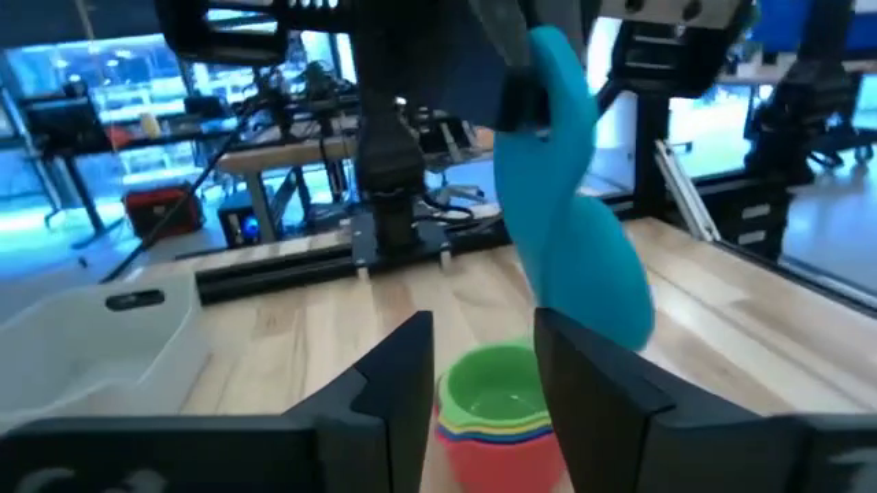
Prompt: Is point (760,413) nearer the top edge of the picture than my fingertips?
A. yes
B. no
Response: B

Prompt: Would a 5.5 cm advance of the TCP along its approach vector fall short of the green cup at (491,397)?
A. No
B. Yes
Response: B

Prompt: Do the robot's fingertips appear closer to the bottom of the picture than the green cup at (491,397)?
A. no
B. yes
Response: A

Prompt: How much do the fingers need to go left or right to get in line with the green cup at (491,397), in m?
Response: right: 0.020 m

